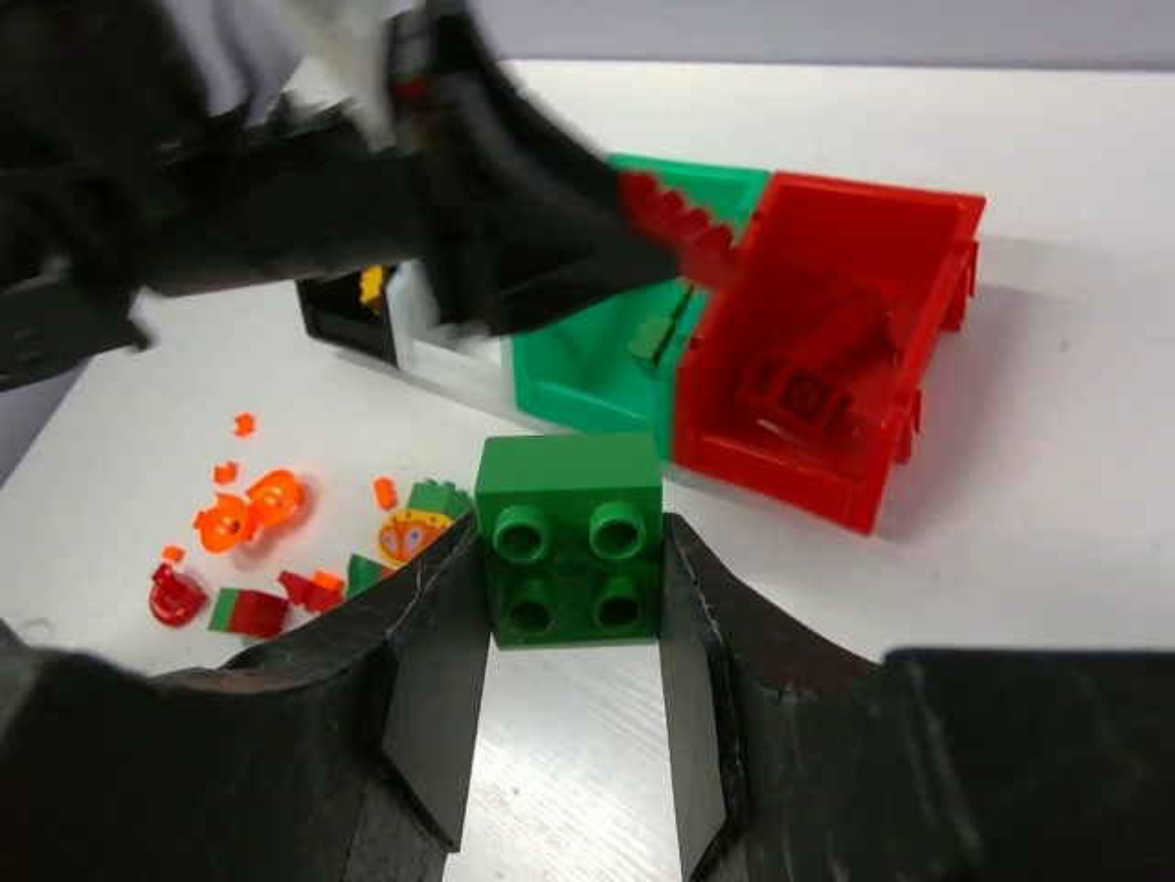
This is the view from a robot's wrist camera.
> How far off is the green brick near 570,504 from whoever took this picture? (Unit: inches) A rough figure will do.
5 inches.
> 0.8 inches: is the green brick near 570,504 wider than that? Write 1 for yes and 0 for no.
1
